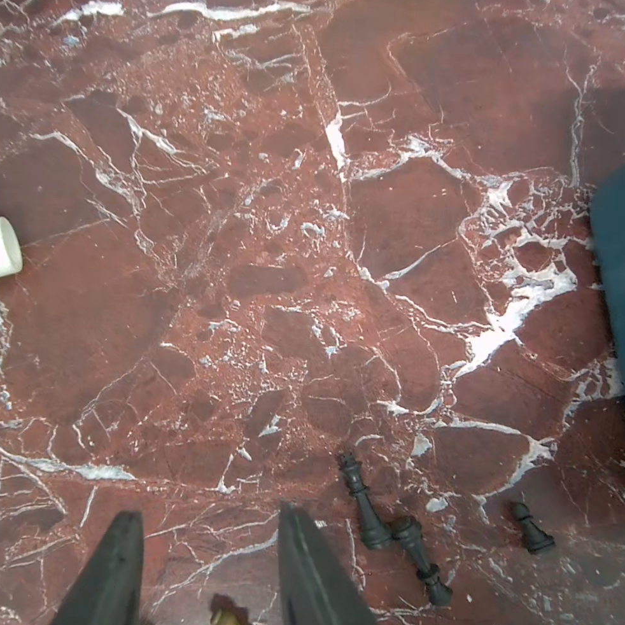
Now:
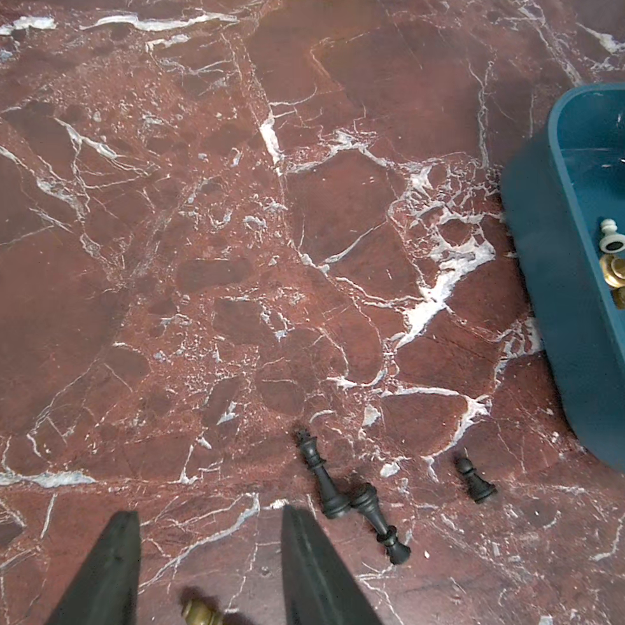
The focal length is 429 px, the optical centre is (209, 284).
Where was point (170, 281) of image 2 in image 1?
[221, 285]
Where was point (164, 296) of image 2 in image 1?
[214, 300]
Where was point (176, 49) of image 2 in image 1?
[244, 41]
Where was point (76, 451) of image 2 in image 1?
[118, 447]
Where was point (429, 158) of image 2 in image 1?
[511, 172]
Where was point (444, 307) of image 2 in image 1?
[513, 337]
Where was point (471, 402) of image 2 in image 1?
[533, 443]
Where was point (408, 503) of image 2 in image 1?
[454, 542]
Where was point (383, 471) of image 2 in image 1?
[429, 505]
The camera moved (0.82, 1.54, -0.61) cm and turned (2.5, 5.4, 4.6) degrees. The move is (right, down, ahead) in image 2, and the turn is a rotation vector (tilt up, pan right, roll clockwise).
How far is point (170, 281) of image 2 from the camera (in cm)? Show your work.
Match in image 1: (221, 285)
Lens distortion: small
Without the rotation = (221, 285) rotated by (-2.5, -5.4, -4.6) degrees = (181, 304)
Parallax in y = 304 − 281 = 23 px
Pixels from centre = 304 − 284 = 20 px
Depth = (focal length × move down − pixels from centre × move ahead) ÷ parallax = (429 × 1.54 − 20 × (-0.61)) ÷ 23 = (660.66 − (-12.2)) ÷ 23 = 672.86 ÷ 23 = 29.3 cm
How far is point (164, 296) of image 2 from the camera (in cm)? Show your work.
Match in image 1: (214, 300)
Lens distortion: small
Without the rotation = (214, 300) rotated by (-2.5, -5.4, -4.6) degrees = (176, 320)
Parallax in y = 320 − 296 = 24 px
Pixels from centre = 320 − 284 = 36 px
Depth = (focal length × move down − pixels from centre × move ahead) ÷ parallax = (429 × 1.54 − 36 × (-0.61)) ÷ 24 = (660.66 − (-21.96)) ÷ 24 = 682.62 ÷ 24 = 28.4 cm
